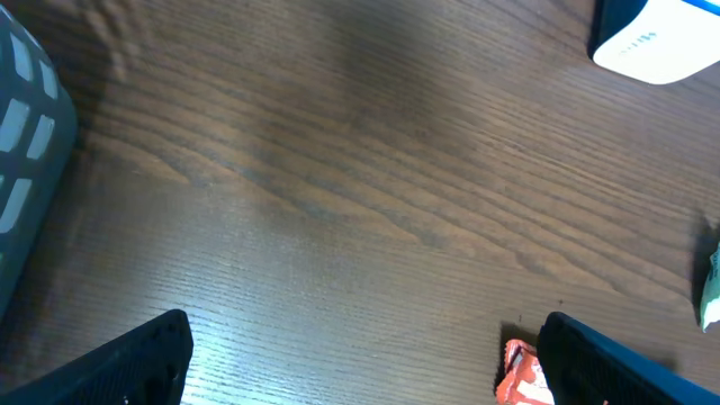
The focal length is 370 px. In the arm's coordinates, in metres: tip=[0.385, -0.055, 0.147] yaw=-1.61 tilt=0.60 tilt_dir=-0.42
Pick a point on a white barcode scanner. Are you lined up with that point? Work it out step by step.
White barcode scanner: at (654, 44)
Spot straight below the gripper: (304, 273)
Offset right in the image ≈ 0.257 m
Offset up in the image ≈ 0.174 m
Image right, in the arm's axes = (cos(yaw), sin(yaw)) = (cos(-1.61), sin(-1.61)) = (-0.039, -0.999)
Image up, in the arm's axes = (-sin(yaw), cos(yaw)) = (0.999, -0.039)
Move = offset right · image right + offset up · image up = 0.257 · (-0.039, -0.999) + 0.174 · (0.999, -0.039) = (0.164, -0.264) m
Goal = tip + move = (0.385, -0.055) + (0.164, -0.264) = (0.549, -0.319) m
Distance to move = √(0.164² + (-0.264)²) = 0.311 m
Lined up (within 0.02 m)? 0.311 ≥ 0.02, so no
